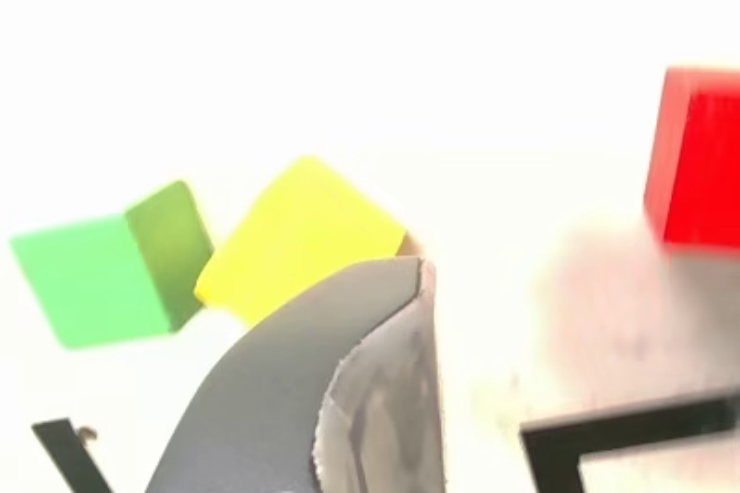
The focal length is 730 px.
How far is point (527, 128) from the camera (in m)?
0.213
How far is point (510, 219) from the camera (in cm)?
22.6
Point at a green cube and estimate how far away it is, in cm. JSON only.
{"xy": [114, 277], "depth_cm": 20.7}
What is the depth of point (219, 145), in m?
0.227
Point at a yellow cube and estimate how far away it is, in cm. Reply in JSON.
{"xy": [308, 228], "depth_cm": 20.2}
